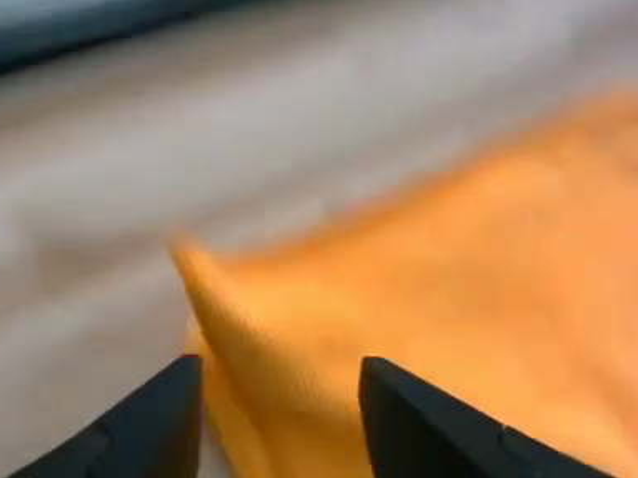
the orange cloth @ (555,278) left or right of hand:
right
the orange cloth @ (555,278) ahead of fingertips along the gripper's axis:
14.2 centimeters
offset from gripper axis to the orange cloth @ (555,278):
13.6 centimeters right, 2.6 centimeters down
